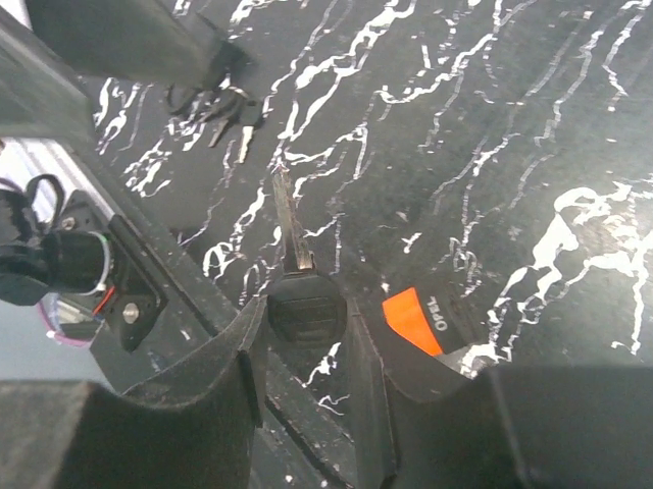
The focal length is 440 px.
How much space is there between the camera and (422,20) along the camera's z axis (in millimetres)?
307

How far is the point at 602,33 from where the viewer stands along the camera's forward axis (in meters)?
0.252

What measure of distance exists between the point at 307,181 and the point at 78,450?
316mm

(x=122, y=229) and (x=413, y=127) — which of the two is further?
(x=122, y=229)

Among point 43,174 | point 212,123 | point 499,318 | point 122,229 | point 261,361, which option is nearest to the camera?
point 261,361

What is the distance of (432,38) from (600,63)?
10.5 cm

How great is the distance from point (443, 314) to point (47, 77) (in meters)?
0.216

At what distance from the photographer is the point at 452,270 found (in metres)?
0.279

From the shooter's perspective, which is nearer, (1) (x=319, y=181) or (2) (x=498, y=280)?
(2) (x=498, y=280)

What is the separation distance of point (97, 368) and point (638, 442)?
0.498 metres

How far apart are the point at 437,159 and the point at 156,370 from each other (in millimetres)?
306

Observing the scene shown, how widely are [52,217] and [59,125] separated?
45.1 centimetres

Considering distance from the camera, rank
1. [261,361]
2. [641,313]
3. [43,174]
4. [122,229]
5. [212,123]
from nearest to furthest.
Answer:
[261,361] < [641,313] < [212,123] < [122,229] < [43,174]

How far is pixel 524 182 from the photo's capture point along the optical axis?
0.864 feet

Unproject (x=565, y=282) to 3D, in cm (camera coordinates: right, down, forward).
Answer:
(13.3, 2.1, 24.7)

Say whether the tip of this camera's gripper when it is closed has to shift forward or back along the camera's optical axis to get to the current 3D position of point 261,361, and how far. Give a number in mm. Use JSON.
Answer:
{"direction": "back", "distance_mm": 34}

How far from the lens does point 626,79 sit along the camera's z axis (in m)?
0.244

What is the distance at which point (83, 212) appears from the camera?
1.557ft

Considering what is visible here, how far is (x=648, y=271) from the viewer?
0.752 feet

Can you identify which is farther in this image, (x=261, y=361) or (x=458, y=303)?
(x=458, y=303)

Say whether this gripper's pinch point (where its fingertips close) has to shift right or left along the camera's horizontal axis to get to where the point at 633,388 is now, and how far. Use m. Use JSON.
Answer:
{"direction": "right", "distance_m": 0.034}

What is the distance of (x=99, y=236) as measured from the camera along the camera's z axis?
434mm

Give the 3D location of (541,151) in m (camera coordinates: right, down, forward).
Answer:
(0.125, -0.055, 0.261)

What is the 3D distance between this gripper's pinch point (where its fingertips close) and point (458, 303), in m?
0.153

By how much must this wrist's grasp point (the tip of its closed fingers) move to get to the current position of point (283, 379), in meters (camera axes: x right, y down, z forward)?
(-0.022, 0.084, 0.186)

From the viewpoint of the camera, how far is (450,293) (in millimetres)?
267

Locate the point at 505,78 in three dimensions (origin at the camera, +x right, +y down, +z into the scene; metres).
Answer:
(0.110, -0.102, 0.275)
